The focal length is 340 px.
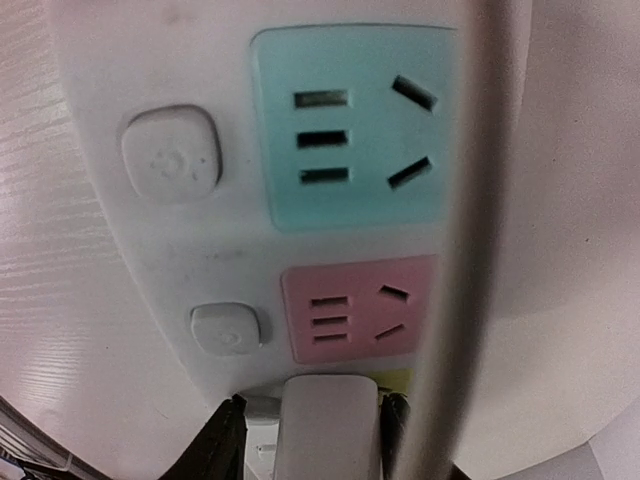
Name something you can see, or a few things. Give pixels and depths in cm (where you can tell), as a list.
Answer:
- blurred cable [460, 240]
- white plug [329, 426]: 7.9 cm

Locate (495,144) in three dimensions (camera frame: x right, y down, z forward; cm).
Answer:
(5.0, -2.7, 8.3)

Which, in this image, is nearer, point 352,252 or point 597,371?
point 352,252

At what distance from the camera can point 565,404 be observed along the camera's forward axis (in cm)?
22.7

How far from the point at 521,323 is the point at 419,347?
0.087 m

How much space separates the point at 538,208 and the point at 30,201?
0.164 m

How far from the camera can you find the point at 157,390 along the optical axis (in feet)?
0.475

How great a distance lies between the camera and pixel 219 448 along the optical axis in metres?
0.068

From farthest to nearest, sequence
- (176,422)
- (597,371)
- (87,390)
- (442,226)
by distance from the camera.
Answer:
(597,371) > (176,422) > (87,390) > (442,226)

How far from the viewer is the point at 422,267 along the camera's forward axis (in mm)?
66

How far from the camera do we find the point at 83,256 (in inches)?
3.77

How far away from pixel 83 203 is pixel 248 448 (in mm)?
106

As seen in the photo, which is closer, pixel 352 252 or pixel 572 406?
pixel 352 252

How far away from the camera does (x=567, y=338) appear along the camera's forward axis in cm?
15.2

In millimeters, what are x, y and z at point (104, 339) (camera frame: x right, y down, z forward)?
(-86, 41, 121)

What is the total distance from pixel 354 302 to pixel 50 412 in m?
0.242

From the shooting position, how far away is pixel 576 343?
15.8cm

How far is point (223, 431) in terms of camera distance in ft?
0.243
